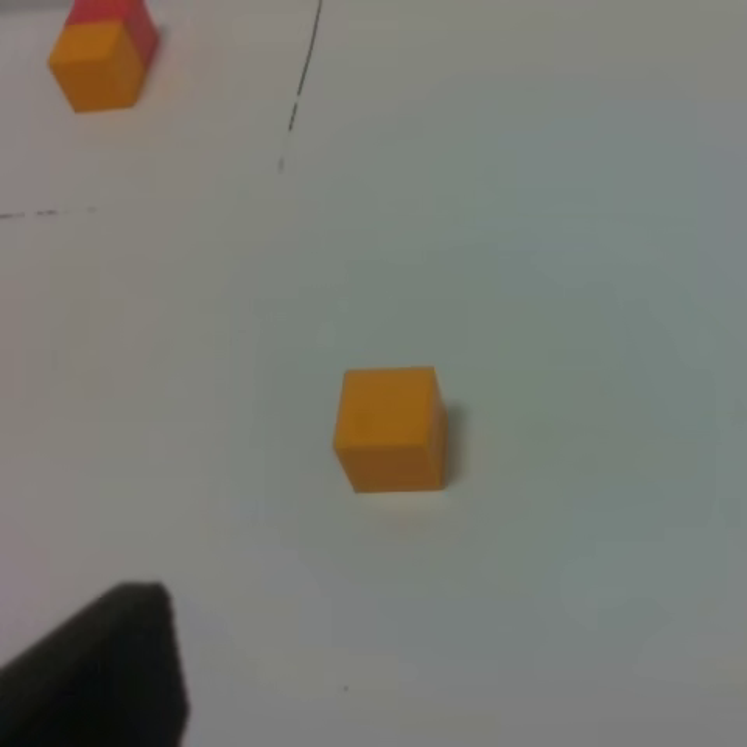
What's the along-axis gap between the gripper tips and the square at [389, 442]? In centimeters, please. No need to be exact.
25
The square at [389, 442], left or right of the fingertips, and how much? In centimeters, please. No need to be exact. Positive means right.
-5
